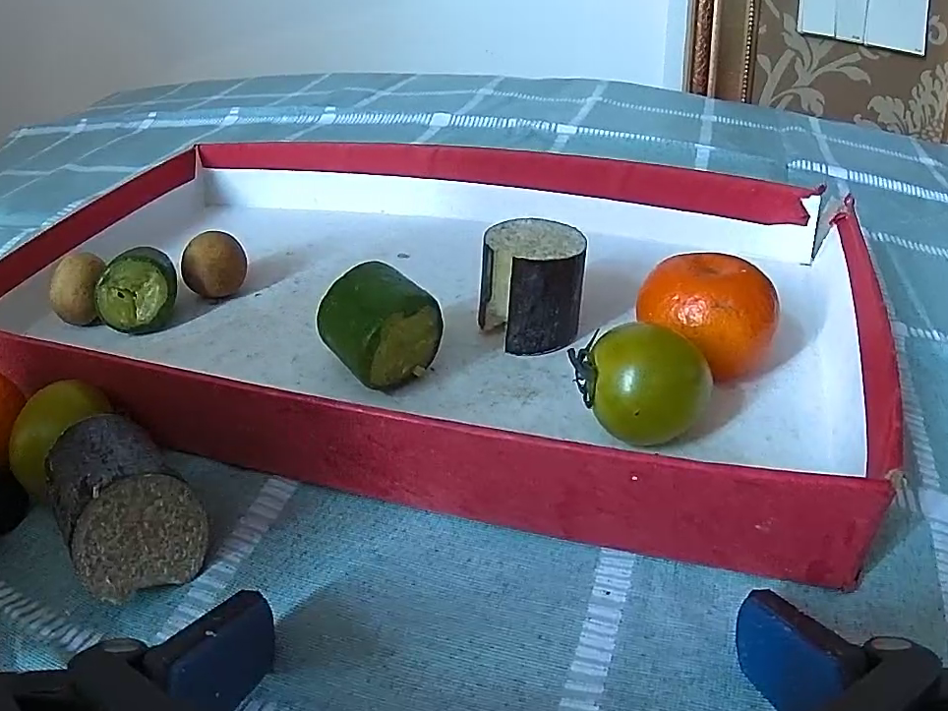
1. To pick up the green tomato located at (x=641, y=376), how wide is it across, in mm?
32 mm
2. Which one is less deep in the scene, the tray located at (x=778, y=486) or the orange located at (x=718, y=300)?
The tray
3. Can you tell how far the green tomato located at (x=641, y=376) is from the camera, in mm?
187 mm
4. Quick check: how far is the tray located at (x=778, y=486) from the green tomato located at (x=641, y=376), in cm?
5.3 cm
